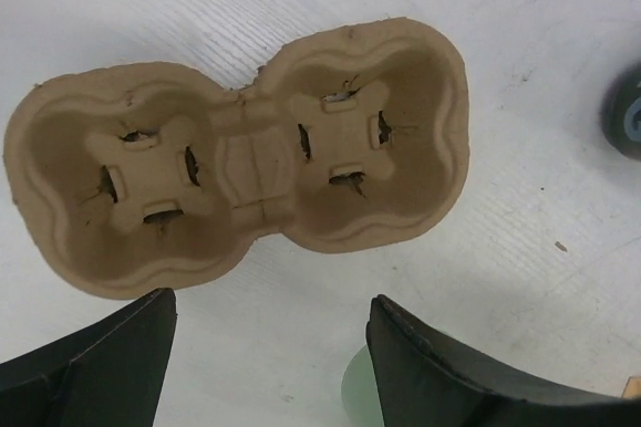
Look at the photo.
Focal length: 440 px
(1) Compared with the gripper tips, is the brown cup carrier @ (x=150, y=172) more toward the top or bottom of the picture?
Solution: Top
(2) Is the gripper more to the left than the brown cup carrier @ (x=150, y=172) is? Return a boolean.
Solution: False
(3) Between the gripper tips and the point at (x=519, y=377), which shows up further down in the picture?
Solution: The point at (x=519, y=377)
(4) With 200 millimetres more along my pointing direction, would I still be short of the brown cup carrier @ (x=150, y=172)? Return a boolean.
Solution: False
